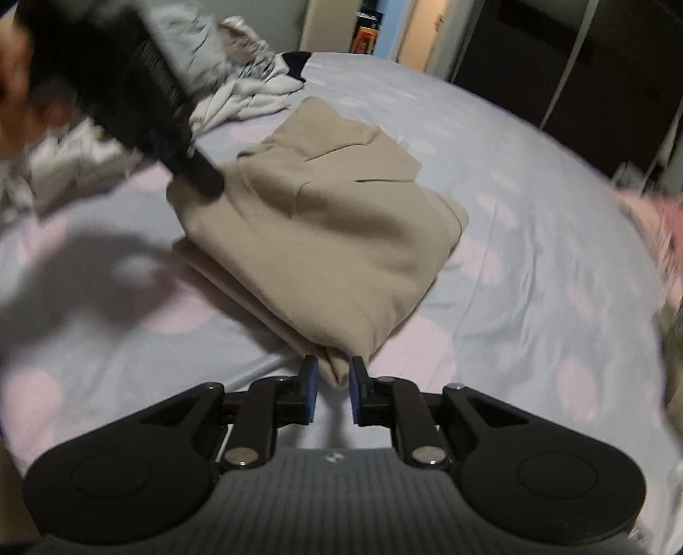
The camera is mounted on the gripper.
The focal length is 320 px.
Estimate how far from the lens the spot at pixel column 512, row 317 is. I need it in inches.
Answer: 9.9 inches
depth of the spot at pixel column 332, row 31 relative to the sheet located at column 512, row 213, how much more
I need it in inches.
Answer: 42.7 inches
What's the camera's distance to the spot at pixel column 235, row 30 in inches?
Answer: 15.3 inches
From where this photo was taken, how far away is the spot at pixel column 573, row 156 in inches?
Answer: 37.1 inches
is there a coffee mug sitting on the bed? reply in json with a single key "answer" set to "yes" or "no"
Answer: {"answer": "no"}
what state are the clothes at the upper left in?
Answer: they're loosely heaped in a crumpled pile.
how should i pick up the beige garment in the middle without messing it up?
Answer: grip it through all its layers and lift slowly so it doesn't come undone.
